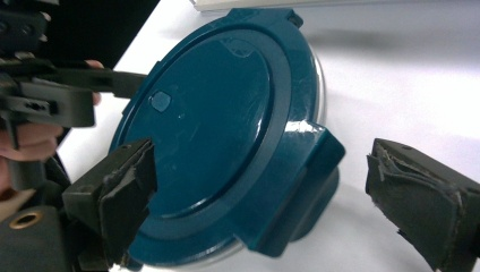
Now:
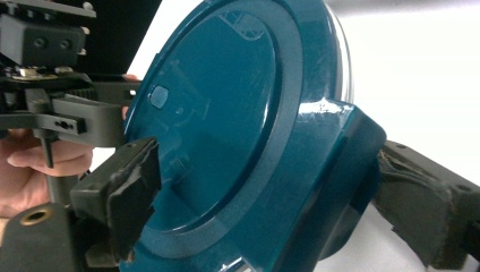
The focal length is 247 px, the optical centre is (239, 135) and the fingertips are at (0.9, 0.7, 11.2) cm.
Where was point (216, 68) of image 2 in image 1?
[218, 85]
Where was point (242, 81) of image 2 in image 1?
[241, 98]
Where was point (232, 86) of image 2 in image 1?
[231, 102]
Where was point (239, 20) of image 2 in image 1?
[239, 48]
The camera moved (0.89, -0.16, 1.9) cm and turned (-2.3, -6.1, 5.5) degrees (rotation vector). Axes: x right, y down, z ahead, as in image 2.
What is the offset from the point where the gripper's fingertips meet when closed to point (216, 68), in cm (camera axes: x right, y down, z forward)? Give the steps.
Match in image 1: (218, 85)
Lens distortion: small
Without the rotation = (218, 85) rotated by (2.3, 6.1, -5.5) degrees = (239, 76)
Disparity in x = 239 - 216 = 23 px
Pixels from centre = 239 - 239 = 0 px
Depth = (focal length × move right - pixels from centre × move ahead) / disparity = (247 × 0.89 - 0 × 1.9) / 23 = (219.83 - 0) / 23 = 219.83 / 23 = 9.6 cm
Right of the camera = (x - centre x) × depth / focal length = (216 - 239) × 9.6 / 247 = -0.9 cm
Down from the camera = (y - centre y) × depth / focal length = (68 - 135) × 9.6 / 247 = -2.6 cm
Offset = (right, down, depth) - fingertips = (-0.9, -2.6, 9.6) - (0.9, 0.7, 11.2) = (-1.8, -3.3, -1.6) cm
Would the fingertips close on that exact spot? no
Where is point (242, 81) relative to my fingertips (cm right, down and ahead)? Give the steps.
Match in image 1: (241, 98)
Lens distortion: small
Without the rotation = (241, 98) rotated by (2.3, 6.1, -5.5) degrees = (263, 86)
Disparity in x = 263 - 242 = 21 px
Pixels from centre = 263 - 239 = 24 px
Depth = (focal length × move right - pixels from centre × move ahead) / disparity = (247 × 0.89 - 24 × 1.9) / 21 = (219.83 - 45.6) / 21 = 174.23 / 21 = 8.3 cm
Right of the camera = (x - centre x) × depth / focal length = (242 - 239) × 8.3 / 247 = 0.1 cm
Down from the camera = (y - centre y) × depth / focal length = (81 - 135) × 8.3 / 247 = -1.8 cm
Offset = (right, down, depth) - fingertips = (0.1, -1.8, 8.3) - (0.9, 0.7, 11.2) = (-0.8, -2.5, -2.9) cm
Would the fingertips close on that exact spot? no
